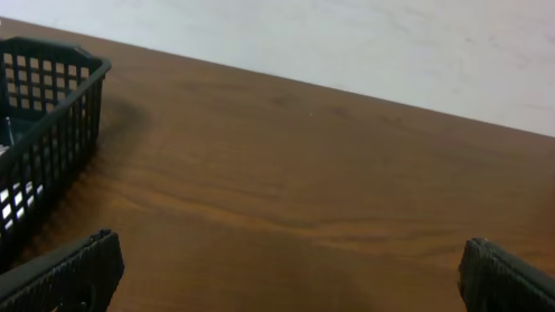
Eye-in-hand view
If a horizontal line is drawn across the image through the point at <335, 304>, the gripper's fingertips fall above it.
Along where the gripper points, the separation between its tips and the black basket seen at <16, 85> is 27.2 cm.
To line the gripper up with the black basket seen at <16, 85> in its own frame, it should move 27.4 cm to the left and 3.8 cm down.
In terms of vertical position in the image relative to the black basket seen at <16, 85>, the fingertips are further down.
